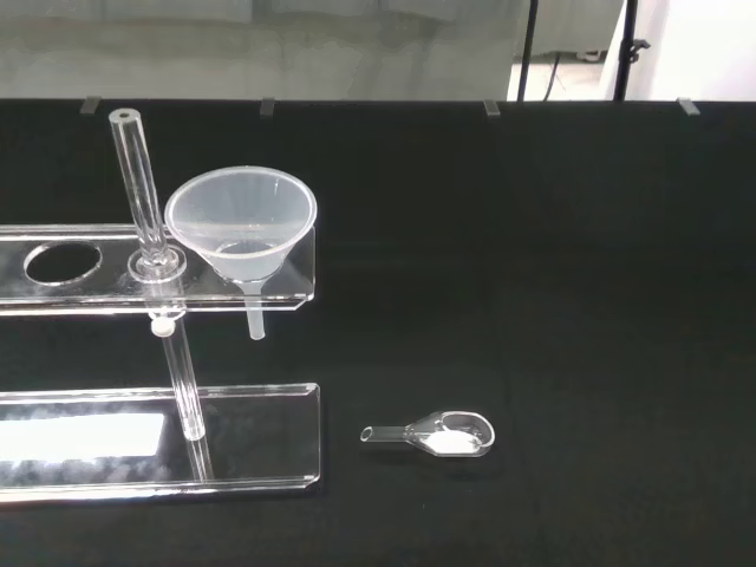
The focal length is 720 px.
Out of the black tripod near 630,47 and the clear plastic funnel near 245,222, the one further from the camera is the black tripod.
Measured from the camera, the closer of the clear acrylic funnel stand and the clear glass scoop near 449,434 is the clear acrylic funnel stand.
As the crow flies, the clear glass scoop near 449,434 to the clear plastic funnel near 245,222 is 24.2 centimeters.
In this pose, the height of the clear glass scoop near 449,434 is 2.1 centimeters.
